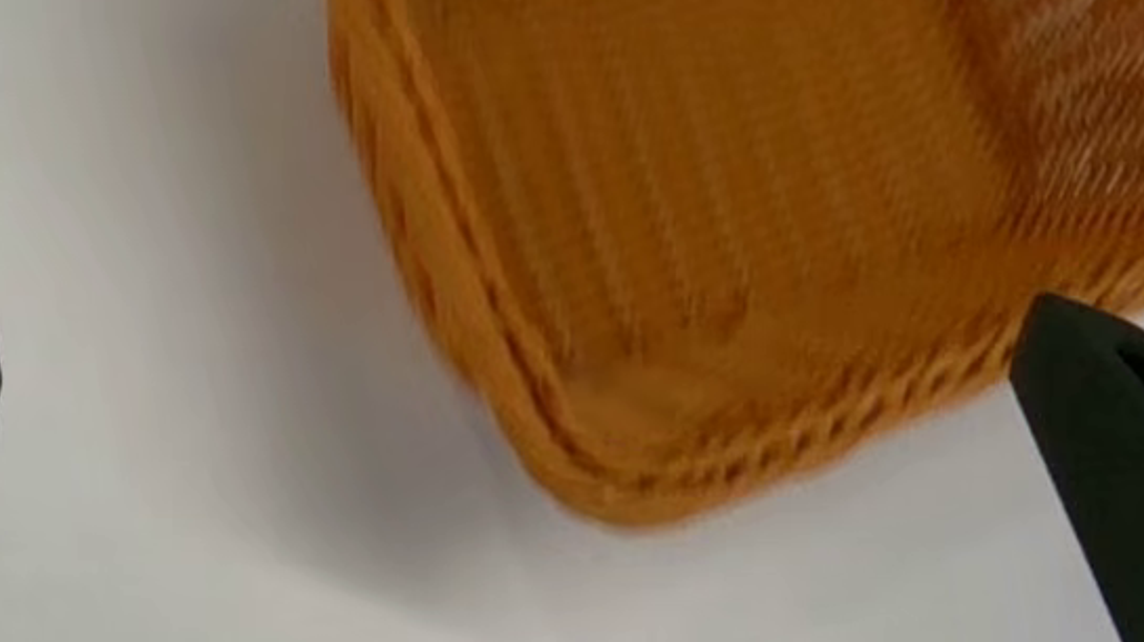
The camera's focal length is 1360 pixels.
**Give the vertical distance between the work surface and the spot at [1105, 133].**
roughly 3.7cm

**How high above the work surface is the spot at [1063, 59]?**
roughly 3.2cm

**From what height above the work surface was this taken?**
roughly 32.9cm

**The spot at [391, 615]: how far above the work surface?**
roughly 0.0cm

